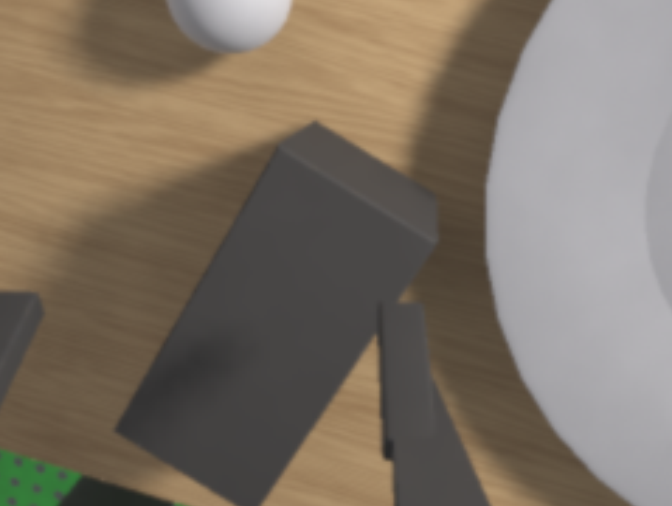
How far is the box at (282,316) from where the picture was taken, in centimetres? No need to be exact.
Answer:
Somewhere near 19 centimetres.
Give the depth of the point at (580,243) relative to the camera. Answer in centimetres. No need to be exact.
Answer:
23 centimetres or so.
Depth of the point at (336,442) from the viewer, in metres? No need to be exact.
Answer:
About 0.27 metres.
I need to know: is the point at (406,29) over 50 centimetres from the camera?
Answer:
nope
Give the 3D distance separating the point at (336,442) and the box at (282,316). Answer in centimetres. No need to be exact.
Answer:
I'd say 10 centimetres.
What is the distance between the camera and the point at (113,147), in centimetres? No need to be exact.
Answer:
The depth is 25 centimetres.
